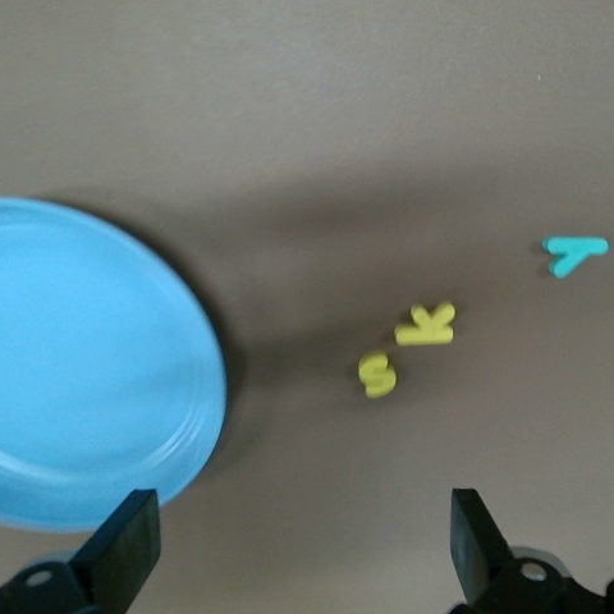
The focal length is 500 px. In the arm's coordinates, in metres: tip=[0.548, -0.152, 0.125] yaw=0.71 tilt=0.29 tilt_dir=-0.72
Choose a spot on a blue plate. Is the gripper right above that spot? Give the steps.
Blue plate: pixel (76, 377)
Going straight down, the gripper lands at: (309, 333)
Error right in the picture ≈ -0.136 m
Error up in the picture ≈ -0.019 m
Picture right, in the arm's axes = (cos(yaw), sin(yaw)) = (cos(0.71), sin(0.71)) = (0.758, 0.652)
Picture up, in the arm's axes = (-sin(yaw), cos(yaw)) = (-0.652, 0.758)
Move = error right × picture right + error up × picture up = -0.136 × (0.758, 0.652) + (-0.019) × (-0.652, 0.758) = (-0.091, -0.103) m
Goal = tip + move = (0.548, -0.152) + (-0.091, -0.103) = (0.457, -0.255) m
Distance to move = √((-0.091)² + (-0.103)²) = 0.137 m
Lined up (within 0.02 m)? 0.137 ≥ 0.02, so no
